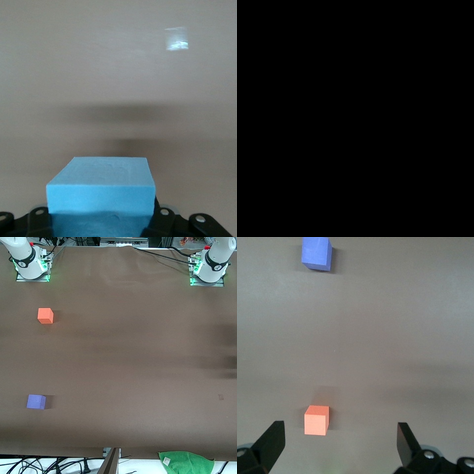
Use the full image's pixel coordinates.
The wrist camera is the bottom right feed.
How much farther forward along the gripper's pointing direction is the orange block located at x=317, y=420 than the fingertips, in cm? 35 cm more.
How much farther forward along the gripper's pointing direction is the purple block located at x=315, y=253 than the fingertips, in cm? 31 cm more.
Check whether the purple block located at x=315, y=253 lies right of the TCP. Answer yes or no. No.
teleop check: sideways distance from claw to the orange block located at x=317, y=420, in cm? Something like 9 cm to the left.
